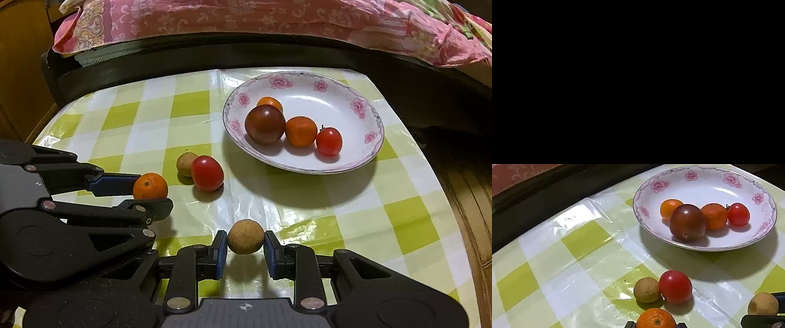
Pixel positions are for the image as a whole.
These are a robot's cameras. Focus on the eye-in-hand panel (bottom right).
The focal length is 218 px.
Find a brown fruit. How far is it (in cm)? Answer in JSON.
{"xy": [646, 290], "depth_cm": 20.0}
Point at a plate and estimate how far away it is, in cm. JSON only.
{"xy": [766, 220], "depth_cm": 23.7}
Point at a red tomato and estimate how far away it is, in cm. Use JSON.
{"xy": [675, 286], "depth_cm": 19.2}
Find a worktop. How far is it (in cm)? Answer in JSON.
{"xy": [507, 284], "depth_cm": 23.7}
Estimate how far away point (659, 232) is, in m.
0.241
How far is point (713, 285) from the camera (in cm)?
21.9
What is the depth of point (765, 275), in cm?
22.0
